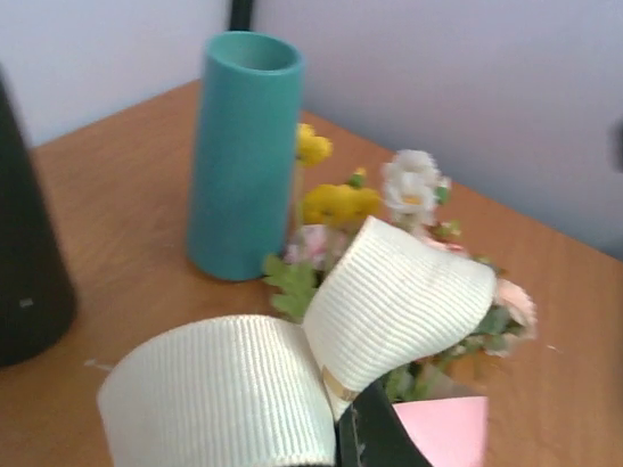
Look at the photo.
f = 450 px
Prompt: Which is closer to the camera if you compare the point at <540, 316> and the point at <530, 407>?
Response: point at <530, 407>

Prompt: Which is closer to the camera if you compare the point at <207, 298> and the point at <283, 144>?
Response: point at <283, 144>

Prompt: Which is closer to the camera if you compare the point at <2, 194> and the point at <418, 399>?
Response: point at <2, 194>

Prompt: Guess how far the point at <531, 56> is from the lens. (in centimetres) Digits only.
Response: 56.3

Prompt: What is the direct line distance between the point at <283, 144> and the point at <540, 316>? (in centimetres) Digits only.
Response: 35.5

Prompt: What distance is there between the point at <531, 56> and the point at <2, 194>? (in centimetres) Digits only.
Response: 59.4

